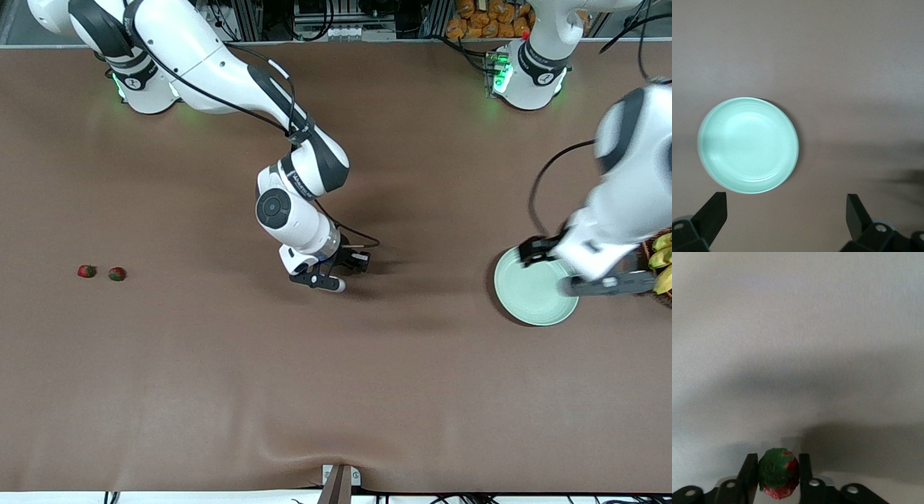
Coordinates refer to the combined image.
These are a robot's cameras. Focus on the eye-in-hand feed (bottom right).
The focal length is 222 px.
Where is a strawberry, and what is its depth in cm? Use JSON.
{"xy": [778, 473], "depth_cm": 14.2}
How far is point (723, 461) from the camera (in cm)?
20.3
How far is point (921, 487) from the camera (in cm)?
14.0
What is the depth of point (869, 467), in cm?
15.1
